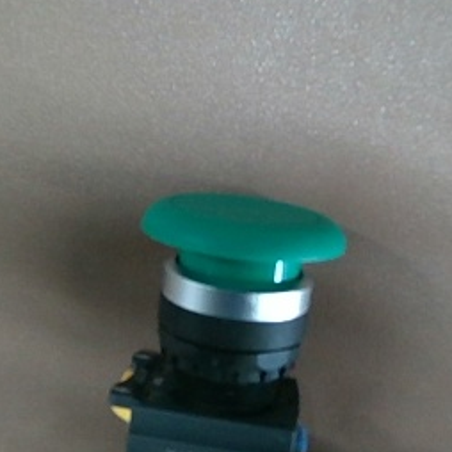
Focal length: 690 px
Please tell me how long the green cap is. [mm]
37 mm
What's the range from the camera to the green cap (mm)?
124 mm
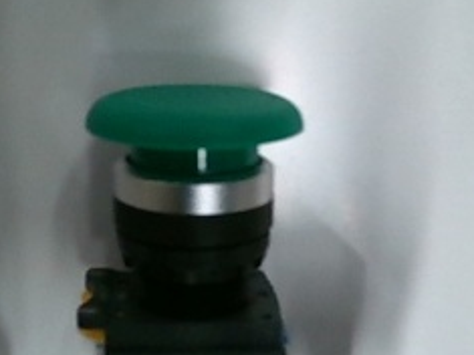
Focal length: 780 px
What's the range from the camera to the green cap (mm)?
139 mm
